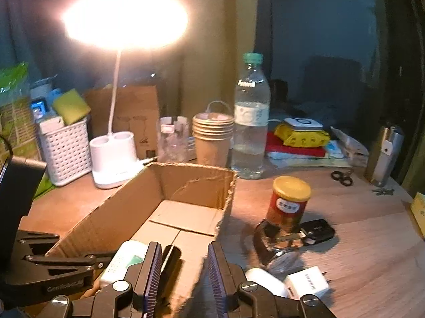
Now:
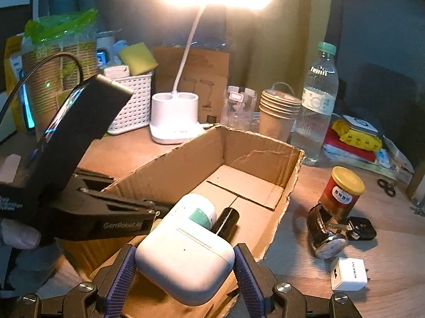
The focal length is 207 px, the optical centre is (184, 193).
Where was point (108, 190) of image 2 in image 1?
[51, 253]
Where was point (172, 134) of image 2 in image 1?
[113, 177]
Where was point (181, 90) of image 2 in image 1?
[117, 130]
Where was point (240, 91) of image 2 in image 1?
[172, 121]
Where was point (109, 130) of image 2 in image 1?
[55, 183]
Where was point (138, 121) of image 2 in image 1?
[81, 169]
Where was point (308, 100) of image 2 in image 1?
[240, 115]
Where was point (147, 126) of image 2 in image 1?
[90, 172]
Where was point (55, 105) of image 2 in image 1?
[1, 166]
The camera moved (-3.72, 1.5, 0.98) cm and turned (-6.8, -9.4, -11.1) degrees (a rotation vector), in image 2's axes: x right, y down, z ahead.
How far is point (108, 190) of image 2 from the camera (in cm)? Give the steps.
In image 1: (51, 253)
Lens distortion: too large to triangulate
Depth ≈ 17.1 cm
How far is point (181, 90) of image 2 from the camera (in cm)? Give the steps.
In image 1: (117, 130)
Lens distortion: too large to triangulate
Depth ≈ 40.2 cm
